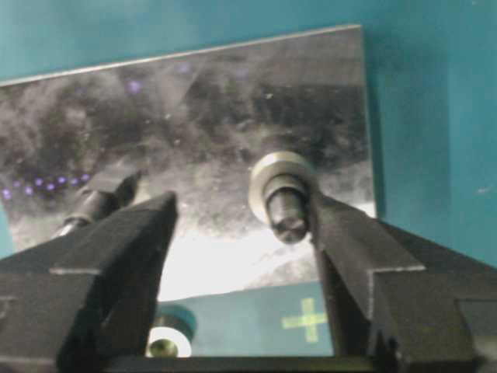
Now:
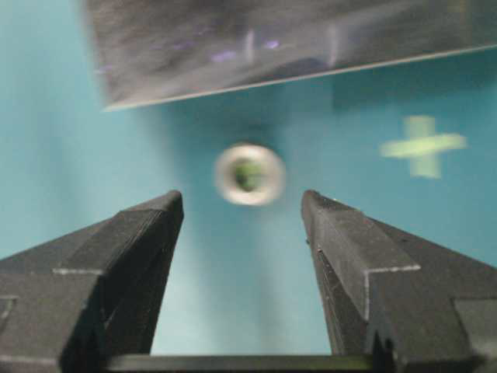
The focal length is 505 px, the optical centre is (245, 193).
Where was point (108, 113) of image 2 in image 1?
hidden
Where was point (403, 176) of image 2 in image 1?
[288, 339]
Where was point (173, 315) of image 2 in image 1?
out of view
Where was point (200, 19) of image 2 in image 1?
hidden
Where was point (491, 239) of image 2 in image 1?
out of view
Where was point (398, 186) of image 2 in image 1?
[285, 346]
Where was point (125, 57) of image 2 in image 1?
hidden
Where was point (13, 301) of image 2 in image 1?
on the gripper
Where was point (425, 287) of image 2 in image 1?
on the gripper
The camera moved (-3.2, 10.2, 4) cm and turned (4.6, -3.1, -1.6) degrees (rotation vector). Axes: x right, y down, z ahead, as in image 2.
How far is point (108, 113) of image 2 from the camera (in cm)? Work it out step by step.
Match in image 1: hidden, so can't triangulate
Depth by eye ≈ 21.2 cm
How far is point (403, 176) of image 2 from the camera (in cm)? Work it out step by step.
Match in image 1: (288, 339)
Lens distortion: small
Corrected for the turn = (288, 339) rotated by (-4.6, 3.1, 1.6) degrees = (312, 387)
Parallax in y = 387 - 176 = 211 px
Pixels from centre = 387 - 193 = 194 px
Depth = (focal length × move down - pixels from centre × move ahead) / parallax = (505 × 10.2 - 194 × 4) / 211 = (5151 - 776) / 211 = 4375 / 211 = 20.7 cm
